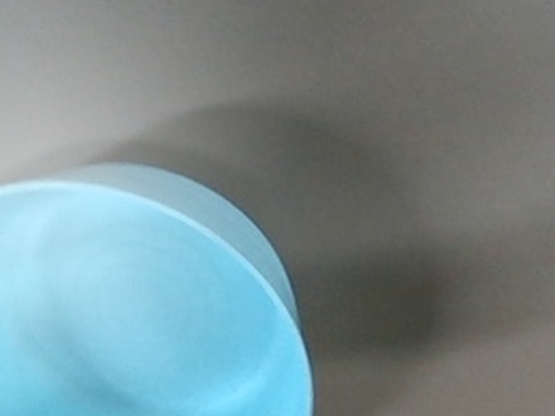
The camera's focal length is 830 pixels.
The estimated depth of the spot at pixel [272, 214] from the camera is 264 mm.
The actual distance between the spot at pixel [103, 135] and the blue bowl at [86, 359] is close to 80 mm.
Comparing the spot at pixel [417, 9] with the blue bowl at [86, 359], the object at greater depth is the blue bowl at [86, 359].
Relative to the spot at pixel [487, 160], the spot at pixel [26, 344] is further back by 43 mm.
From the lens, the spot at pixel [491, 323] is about 266 mm away.
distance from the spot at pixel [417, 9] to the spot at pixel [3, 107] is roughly 127 mm
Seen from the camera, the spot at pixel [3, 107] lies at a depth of 264 mm.
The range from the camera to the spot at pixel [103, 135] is 263 mm.
